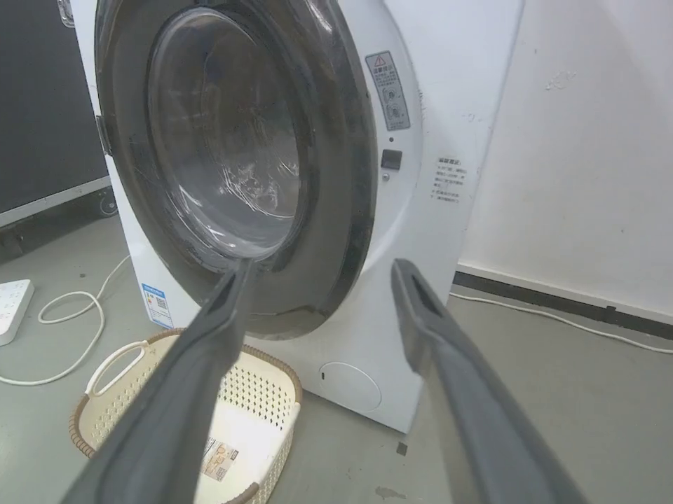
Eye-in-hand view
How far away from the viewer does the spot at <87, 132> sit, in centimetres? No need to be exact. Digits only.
110
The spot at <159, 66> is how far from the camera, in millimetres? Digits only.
439
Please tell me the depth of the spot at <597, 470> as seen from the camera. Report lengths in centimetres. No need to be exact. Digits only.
59
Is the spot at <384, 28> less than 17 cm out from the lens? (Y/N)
N
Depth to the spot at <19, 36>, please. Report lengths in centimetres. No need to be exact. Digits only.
84
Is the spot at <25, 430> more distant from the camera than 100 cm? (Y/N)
N
